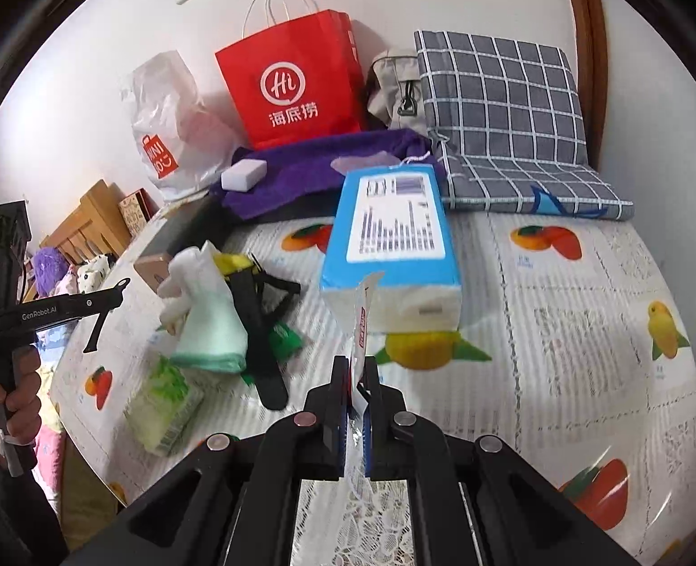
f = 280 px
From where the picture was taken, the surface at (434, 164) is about 0.304 metres away.
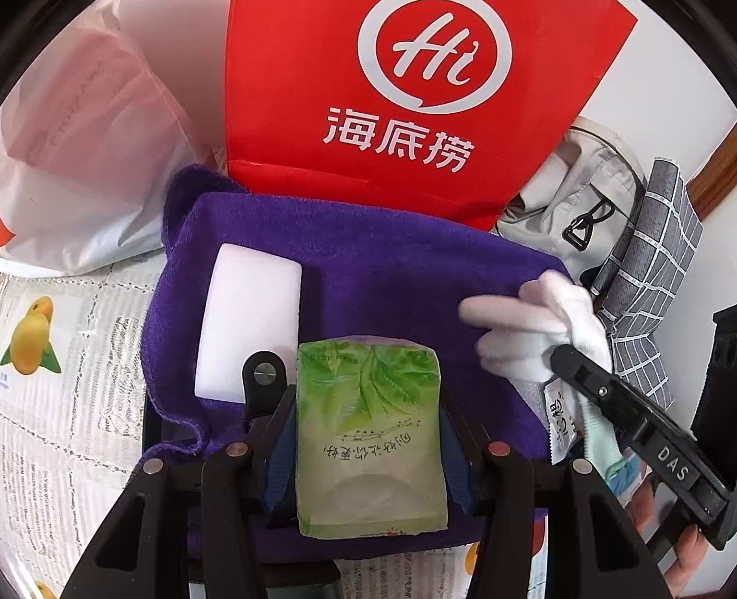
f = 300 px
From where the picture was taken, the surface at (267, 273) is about 0.152 metres away.
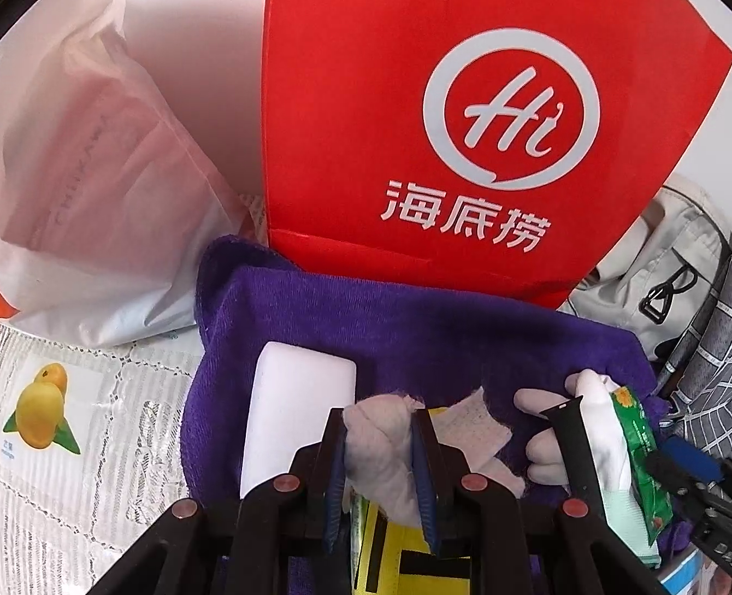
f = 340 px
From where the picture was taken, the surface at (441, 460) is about 0.083 metres away.
